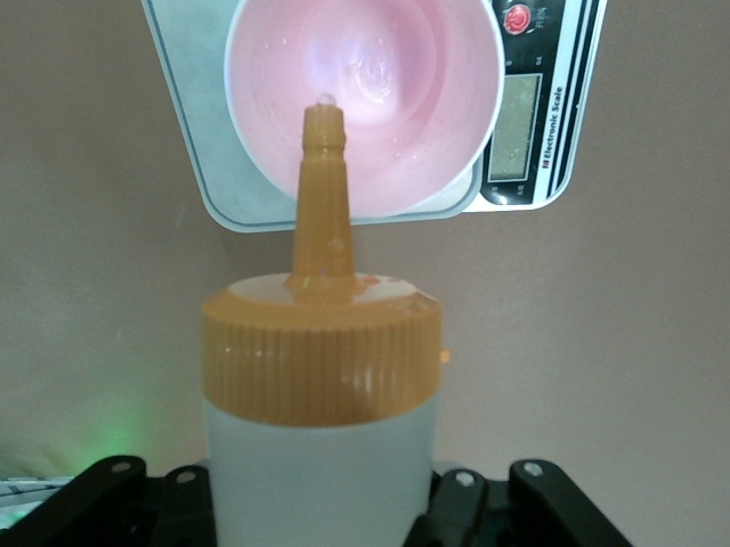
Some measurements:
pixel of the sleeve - No sleeve in view.
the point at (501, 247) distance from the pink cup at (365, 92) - 141 mm.
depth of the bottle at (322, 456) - 76 mm.
